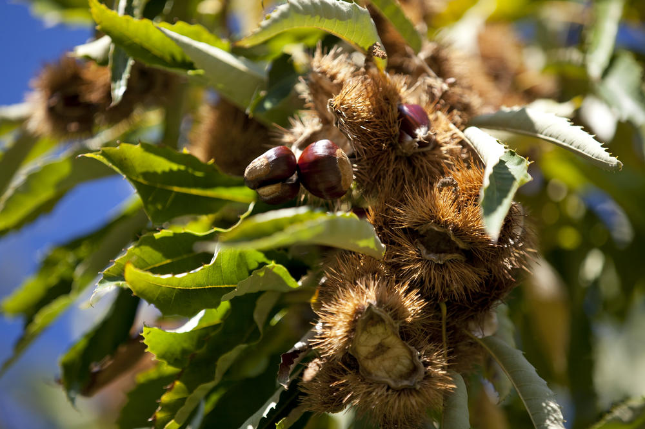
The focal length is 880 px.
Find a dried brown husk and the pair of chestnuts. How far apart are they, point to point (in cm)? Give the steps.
Dried brown husk: pixel (348, 359), depth: about 37.6 cm
Pair of chestnuts: pixel (307, 172), depth: about 39.7 cm
Offset in the image plane: about 8.3 cm
Depth offset = 39.7 - 37.6 = 2.1 cm
Straight-line distance = sqrt(offset in the image plane^2 + depth offset^2) = sqrt(8.3^2 + 2.1^2) = 8.6 cm
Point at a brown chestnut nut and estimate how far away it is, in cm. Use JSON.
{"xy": [325, 170], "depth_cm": 39.1}
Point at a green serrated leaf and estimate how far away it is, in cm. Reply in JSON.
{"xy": [173, 180], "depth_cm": 45.2}
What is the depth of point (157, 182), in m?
0.448
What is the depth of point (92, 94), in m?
0.545
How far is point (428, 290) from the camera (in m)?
0.392
